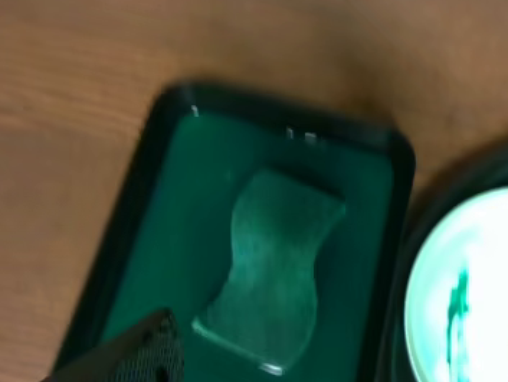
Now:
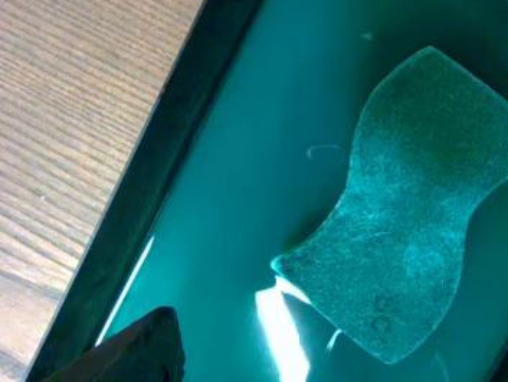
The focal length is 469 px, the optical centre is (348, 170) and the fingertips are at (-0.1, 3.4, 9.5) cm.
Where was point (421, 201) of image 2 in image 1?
[279, 258]
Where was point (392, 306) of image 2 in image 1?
[276, 328]
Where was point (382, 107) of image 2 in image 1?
[243, 208]
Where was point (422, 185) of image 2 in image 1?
[277, 248]
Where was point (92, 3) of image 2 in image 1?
[41, 196]
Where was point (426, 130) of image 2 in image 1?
[271, 215]
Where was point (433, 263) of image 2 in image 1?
[297, 293]
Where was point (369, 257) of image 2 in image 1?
[254, 300]
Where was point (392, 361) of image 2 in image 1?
[286, 364]
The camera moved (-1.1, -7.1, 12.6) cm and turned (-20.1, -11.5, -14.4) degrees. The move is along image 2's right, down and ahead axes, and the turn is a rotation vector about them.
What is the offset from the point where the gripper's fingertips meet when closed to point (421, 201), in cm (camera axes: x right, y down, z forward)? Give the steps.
Same point in image 1: (279, 258)
Lens distortion: small
With the camera's turn undone = (279, 258) rotated by (20.1, 11.5, 14.4) degrees = (375, 85)
Parallax in y = 85 − 201 = -116 px
Pixels from centre = 85 − 170 = -85 px
Depth = (focal length × move down − pixels from centre × move ahead) ÷ parallax = (469 × (-7.1) − (-85) × 12.6) ÷ (-116) = (-3329.9 − (-1071)) ÷ (-116) = -2258.9 ÷ (-116) = 19.5 cm
Right of the camera = (x − centre x) × depth ÷ focal length = (421 − 348) × 19.5 ÷ 469 = 3.0 cm
Down from the camera = (y − centre y) × depth ÷ focal length = (201 − 170) × 19.5 ÷ 469 = 1.3 cm
From the fingertips = (right, down, depth) − fingertips = (3.0, 1.3, 19.5) − (-0.1, 3.4, 9.5) = (3.1, -2.1, 10.0) cm
Between the fingers? no
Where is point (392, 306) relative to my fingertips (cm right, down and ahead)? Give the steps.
Same point in image 1: (276, 328)
Lens distortion: small
With the camera's turn undone = (276, 328) rotated by (20.1, 11.5, 14.4) degrees = (357, 148)
Parallax in y = 148 − 306 = -158 px
Pixels from centre = 148 − 170 = -22 px
Depth = (focal length × move down − pixels from centre × move ahead) ÷ parallax = (469 × (-7.1) − (-22) × 12.6) ÷ (-158) = (-3329.9 − (-277.2)) ÷ (-158) = -3052.7 ÷ (-158) = 19.3 cm
Right of the camera = (x − centre x) × depth ÷ focal length = (392 − 348) × 19.3 ÷ 469 = 1.8 cm
Down from the camera = (y − centre y) × depth ÷ focal length = (306 − 170) × 19.3 ÷ 469 = 5.6 cm
From the fingertips = (right, down, depth) − fingertips = (1.8, 5.6, 19.3) − (-0.1, 3.4, 9.5) = (1.9, 2.2, 9.8) cm
Between the fingers? no
